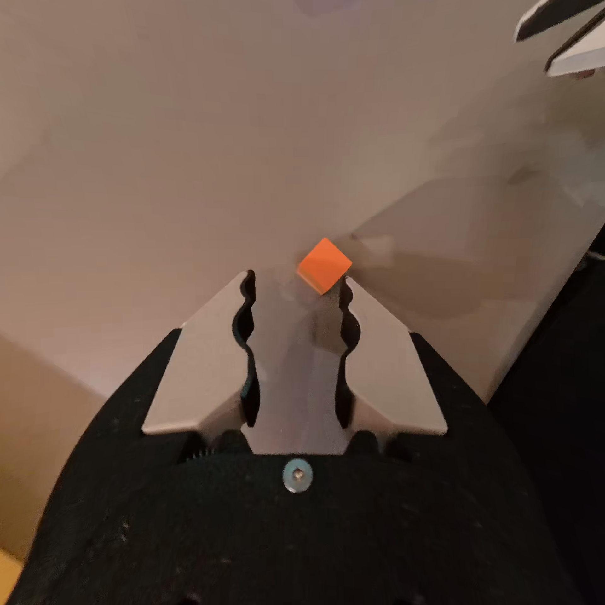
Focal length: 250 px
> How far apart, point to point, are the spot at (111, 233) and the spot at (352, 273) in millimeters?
173 mm
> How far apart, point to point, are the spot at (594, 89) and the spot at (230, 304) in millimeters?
354 mm
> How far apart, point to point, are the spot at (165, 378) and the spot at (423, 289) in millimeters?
182 mm
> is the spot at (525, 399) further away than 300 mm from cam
Nope
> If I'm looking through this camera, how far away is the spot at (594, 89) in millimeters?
218 mm
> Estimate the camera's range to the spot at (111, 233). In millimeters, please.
176 mm
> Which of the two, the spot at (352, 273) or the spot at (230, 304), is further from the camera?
The spot at (352, 273)
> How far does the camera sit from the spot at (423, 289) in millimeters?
194 mm
